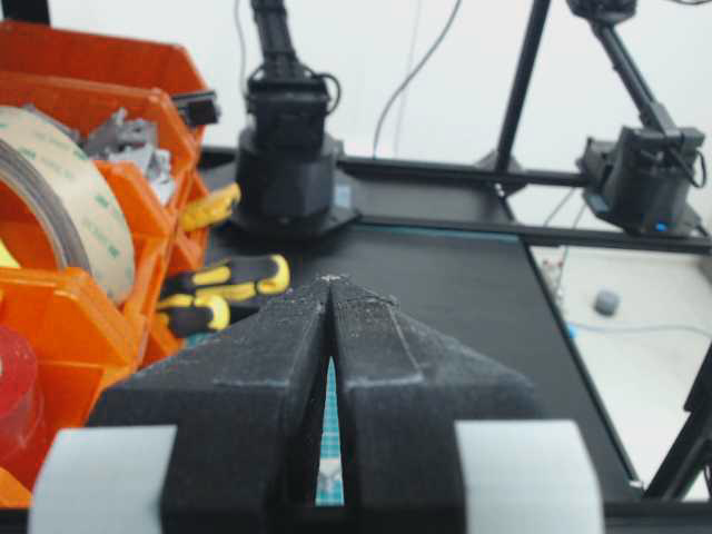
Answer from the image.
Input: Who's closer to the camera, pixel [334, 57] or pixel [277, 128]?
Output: pixel [277, 128]
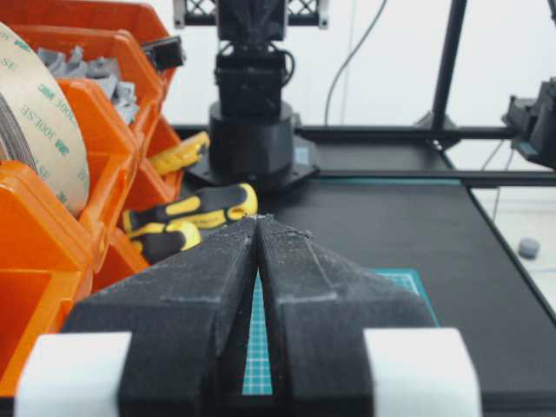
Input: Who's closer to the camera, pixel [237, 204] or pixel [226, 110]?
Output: pixel [237, 204]
